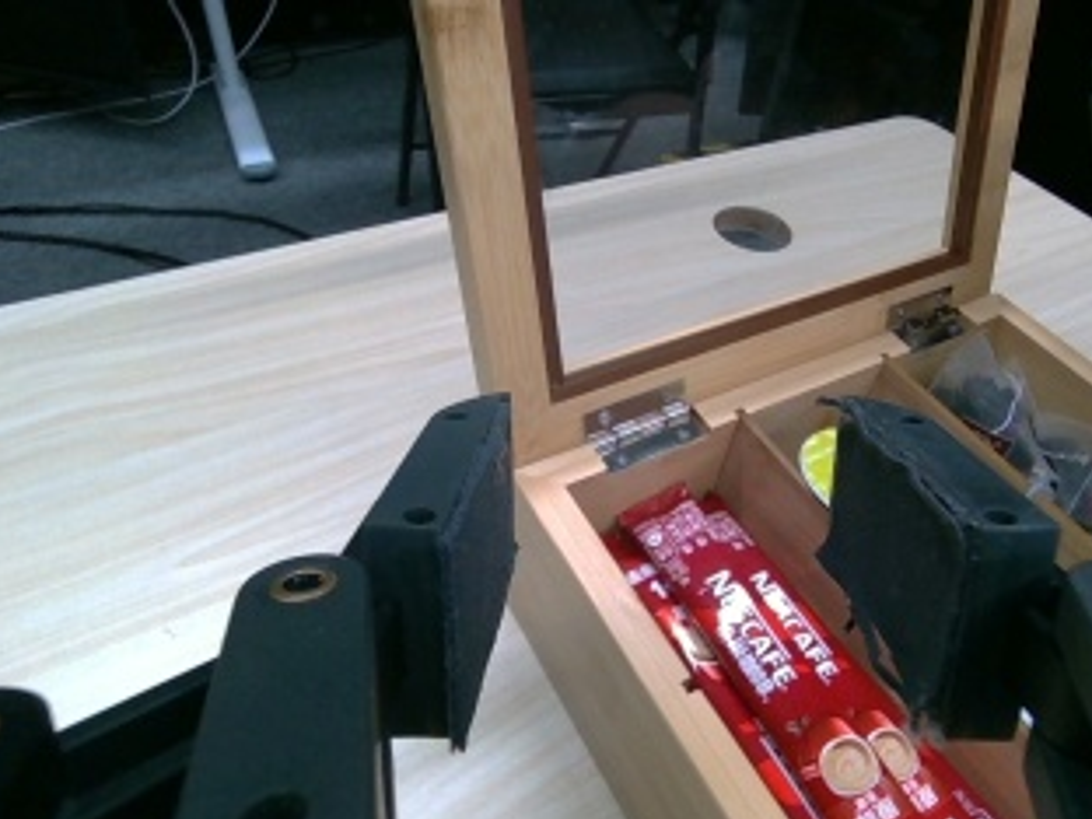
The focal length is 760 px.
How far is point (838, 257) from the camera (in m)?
0.279
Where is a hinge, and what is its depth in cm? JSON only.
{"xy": [645, 425], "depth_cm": 24.4}
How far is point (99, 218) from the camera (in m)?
1.387
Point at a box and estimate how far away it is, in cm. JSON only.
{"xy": [883, 260], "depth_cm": 29.3}
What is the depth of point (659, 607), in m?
0.232
